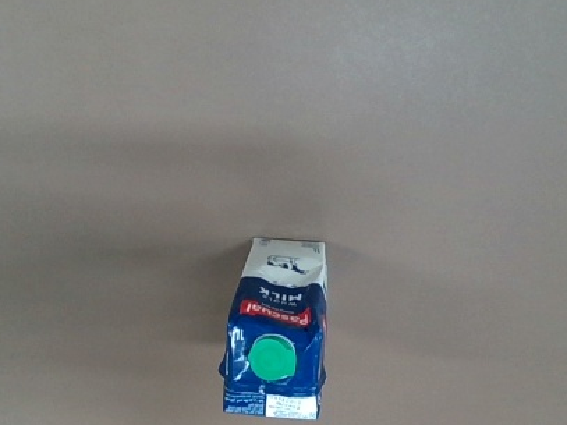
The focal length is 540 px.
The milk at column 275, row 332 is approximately 7.1cm in width.
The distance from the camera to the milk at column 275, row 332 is 38.9cm.
